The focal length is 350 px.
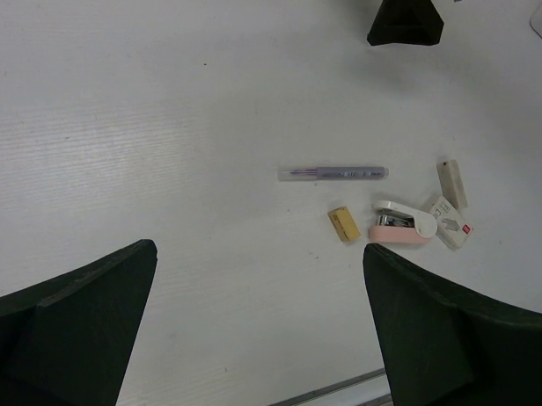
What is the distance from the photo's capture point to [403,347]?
0.104 meters

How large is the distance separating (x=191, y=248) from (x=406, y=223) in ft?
0.692

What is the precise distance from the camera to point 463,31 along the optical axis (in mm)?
420

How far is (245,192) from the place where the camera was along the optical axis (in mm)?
326

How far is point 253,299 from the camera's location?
1.030 ft

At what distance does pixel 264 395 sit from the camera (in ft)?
1.001

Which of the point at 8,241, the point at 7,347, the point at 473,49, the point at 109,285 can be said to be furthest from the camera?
the point at 473,49

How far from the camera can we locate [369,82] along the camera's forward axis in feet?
1.234

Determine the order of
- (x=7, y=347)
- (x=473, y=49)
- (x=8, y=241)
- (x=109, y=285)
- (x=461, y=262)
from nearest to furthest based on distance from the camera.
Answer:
1. (x=7, y=347)
2. (x=109, y=285)
3. (x=8, y=241)
4. (x=461, y=262)
5. (x=473, y=49)

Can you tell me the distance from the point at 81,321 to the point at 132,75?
0.279 meters

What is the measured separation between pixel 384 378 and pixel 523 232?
0.784 feet

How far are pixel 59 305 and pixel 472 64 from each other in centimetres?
48.6

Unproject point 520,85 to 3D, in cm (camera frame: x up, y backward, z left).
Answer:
(14.7, -43.0, -31.3)

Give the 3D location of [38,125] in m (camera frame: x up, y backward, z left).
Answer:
(0.066, -0.290, 0.198)

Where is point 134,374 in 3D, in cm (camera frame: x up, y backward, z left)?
(-14.4, -28.2, 11.4)

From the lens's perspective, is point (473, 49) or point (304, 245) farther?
point (473, 49)

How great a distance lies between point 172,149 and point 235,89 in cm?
8.6

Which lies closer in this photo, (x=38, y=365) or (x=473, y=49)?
(x=38, y=365)

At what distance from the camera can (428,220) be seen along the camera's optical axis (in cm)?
34.2

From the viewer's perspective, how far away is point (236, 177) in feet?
1.067

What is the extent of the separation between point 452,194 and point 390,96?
0.416ft

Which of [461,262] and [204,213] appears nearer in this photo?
[204,213]

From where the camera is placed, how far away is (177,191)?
0.311 m
